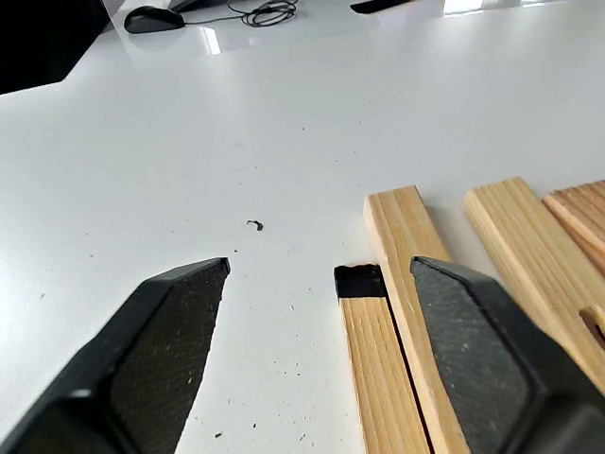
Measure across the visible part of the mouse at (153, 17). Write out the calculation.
True span: about 9.7 cm
Edges: (125, 21), (181, 15)
Apparent span = sqrt((181 - 125)^2 + (21 - 15)^2) = 56 px
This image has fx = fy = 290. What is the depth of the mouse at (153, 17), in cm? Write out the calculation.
Depth = focal length * true span / apparent span = 290 * 9.7 / 56 = 50.2 cm
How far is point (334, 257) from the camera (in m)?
0.182
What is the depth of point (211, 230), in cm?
20.2
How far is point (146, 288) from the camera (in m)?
0.068
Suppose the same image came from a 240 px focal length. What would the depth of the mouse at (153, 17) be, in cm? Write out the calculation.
Depth = focal length * true span / apparent span = 240 * 9.7 / 56 = 41.6 cm
